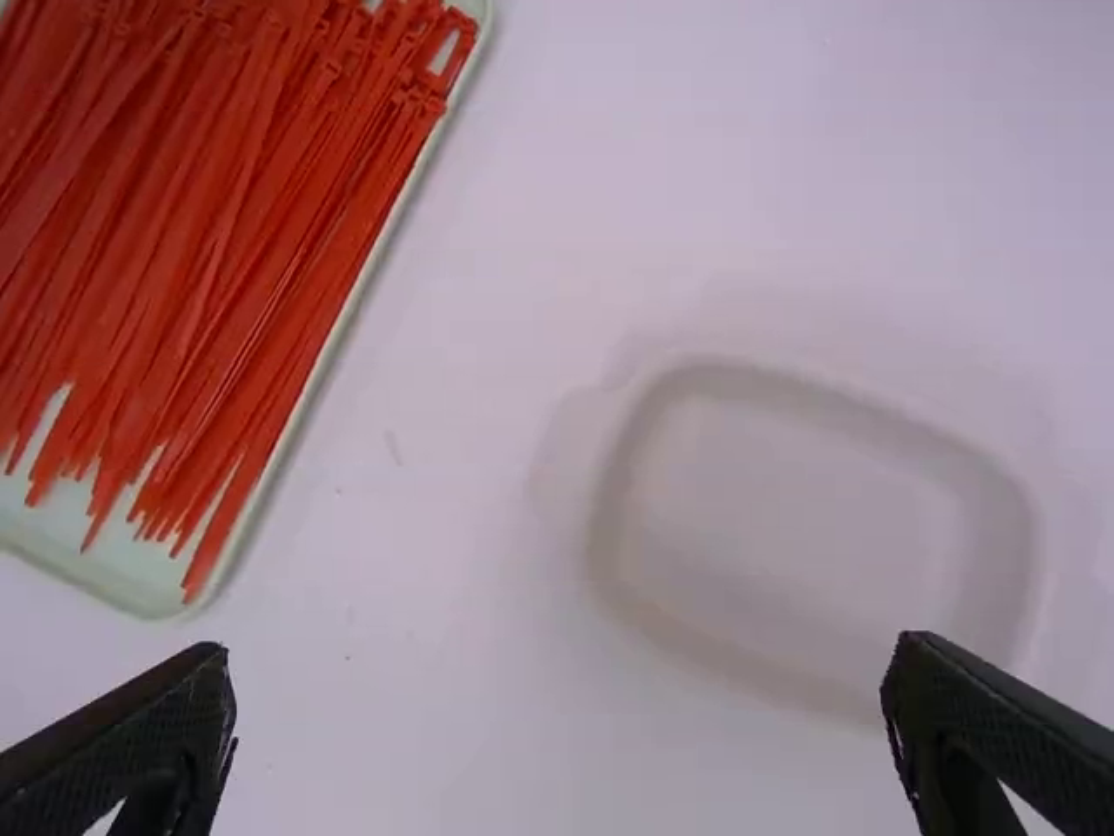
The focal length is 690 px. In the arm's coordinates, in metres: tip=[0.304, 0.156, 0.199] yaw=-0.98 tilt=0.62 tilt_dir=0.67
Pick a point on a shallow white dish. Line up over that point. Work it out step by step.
Shallow white dish: at (810, 532)
Where the gripper would land: (595, 580)
Offset right in the image ≈ 0.102 m
Offset up in the image ≈ 0.022 m
Image right, in the arm's axes = (cos(yaw), sin(yaw)) = (cos(-0.98), sin(-0.98)) = (0.557, -0.830)
Image up, in the arm's axes = (-sin(yaw), cos(yaw)) = (0.830, 0.557)
Move = offset right × image right + offset up × image up = 0.102 × (0.557, -0.830) + 0.022 × (0.830, 0.557) = (0.075, -0.072) m
New position = tip + move = (0.304, 0.156) + (0.075, -0.072) = (0.379, 0.084) m
Distance to move = √(0.075² + (-0.072)²) = 0.104 m
Lined up before moving (within 0.02 m)? 0.104 ≥ 0.02, so no
